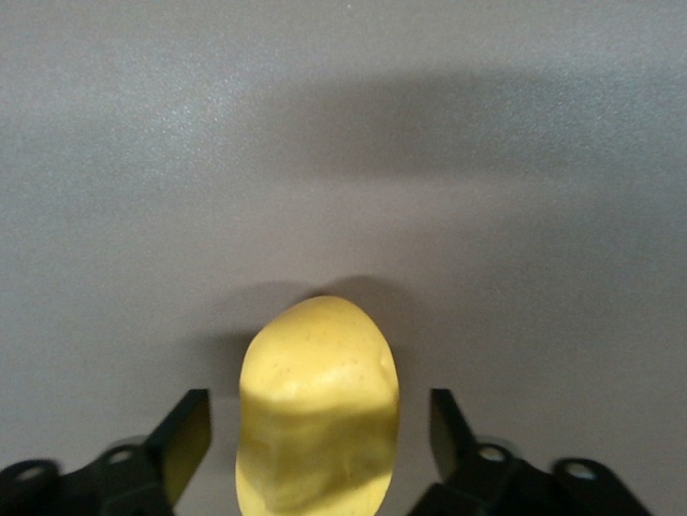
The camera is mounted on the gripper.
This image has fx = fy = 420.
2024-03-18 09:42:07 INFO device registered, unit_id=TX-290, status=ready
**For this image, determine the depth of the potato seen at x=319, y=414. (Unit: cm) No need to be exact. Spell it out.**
thirteen centimetres

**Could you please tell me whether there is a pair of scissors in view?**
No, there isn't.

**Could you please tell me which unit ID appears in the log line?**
TX-290

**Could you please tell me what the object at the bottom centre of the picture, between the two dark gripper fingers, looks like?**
It is a smooth, yellow, oval object that looks like a potato.

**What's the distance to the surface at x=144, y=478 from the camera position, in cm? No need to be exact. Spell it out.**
ten centimetres

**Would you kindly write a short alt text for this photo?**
Robot gripper over a plain grey surface

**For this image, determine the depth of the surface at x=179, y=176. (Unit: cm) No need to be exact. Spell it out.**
fourteen centimetres

